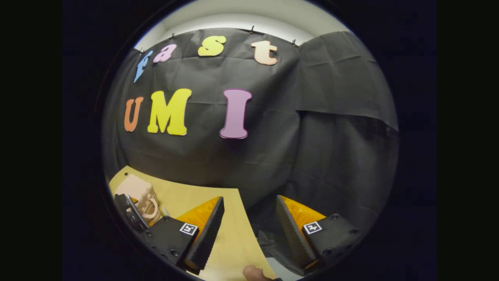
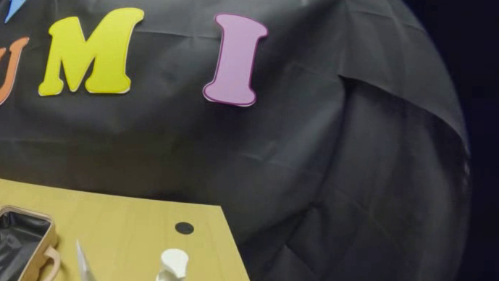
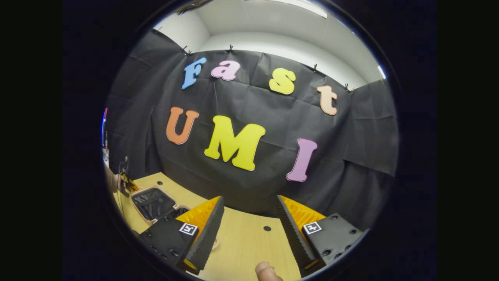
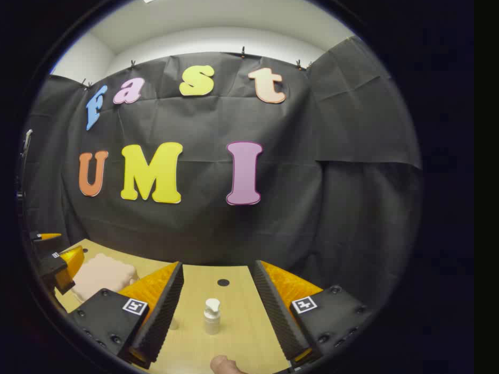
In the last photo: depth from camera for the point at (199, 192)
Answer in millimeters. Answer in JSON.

{"answer_mm": 764}

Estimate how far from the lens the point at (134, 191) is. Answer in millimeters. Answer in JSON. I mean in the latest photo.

{"answer_mm": 714}

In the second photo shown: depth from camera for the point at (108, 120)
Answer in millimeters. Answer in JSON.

{"answer_mm": 631}

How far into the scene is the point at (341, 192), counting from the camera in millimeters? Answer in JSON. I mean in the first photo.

{"answer_mm": 535}

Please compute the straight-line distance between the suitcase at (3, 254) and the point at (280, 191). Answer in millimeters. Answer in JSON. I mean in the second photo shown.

{"answer_mm": 934}

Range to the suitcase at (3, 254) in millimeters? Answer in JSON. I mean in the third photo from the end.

{"answer_mm": 254}

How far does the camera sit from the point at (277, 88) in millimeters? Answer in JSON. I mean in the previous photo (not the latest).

{"answer_mm": 804}

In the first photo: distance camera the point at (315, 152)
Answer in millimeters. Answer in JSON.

{"answer_mm": 724}

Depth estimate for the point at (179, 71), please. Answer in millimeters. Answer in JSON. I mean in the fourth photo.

{"answer_mm": 701}

